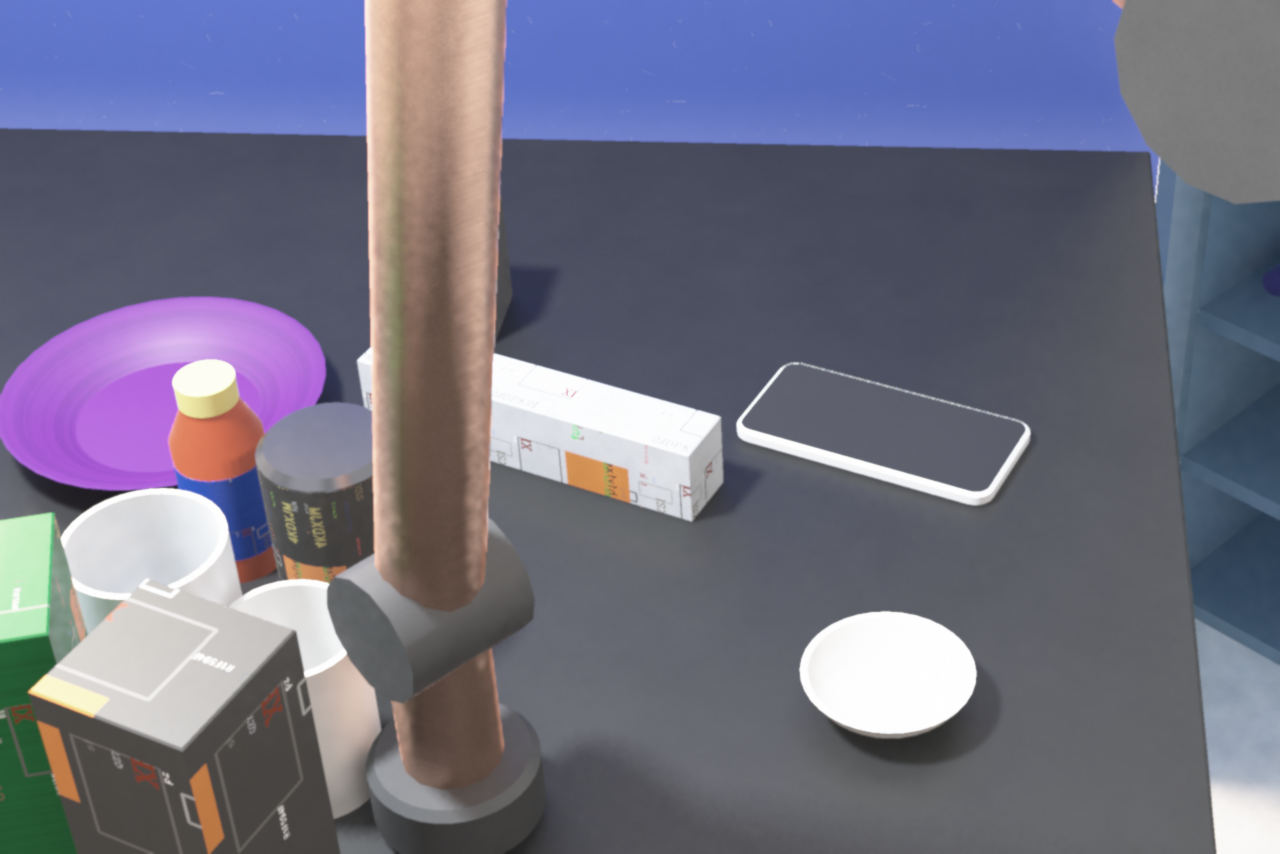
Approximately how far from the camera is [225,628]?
789mm

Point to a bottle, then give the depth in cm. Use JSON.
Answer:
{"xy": [222, 459], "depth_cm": 108.1}

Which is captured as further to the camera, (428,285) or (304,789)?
(304,789)

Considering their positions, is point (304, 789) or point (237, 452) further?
point (237, 452)

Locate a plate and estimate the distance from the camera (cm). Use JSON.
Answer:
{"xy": [124, 391], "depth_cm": 126.1}

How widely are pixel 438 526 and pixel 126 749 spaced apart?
15.6 cm

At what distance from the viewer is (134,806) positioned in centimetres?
77.8

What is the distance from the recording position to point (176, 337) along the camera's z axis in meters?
1.290

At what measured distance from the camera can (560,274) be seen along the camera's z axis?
1.342 meters

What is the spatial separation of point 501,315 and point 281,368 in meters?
0.134

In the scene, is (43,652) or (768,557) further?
(768,557)

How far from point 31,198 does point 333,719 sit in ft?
2.037

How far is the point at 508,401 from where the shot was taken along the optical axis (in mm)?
1165

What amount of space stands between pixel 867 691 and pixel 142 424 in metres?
0.452

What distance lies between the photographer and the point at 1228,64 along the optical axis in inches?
18.88

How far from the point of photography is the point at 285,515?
100.9 centimetres

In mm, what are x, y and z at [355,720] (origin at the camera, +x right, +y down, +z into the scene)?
(-125, 129, 973)

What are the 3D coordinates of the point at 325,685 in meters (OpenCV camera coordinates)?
(-0.135, 0.111, 0.949)

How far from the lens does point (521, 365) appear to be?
3.906 feet
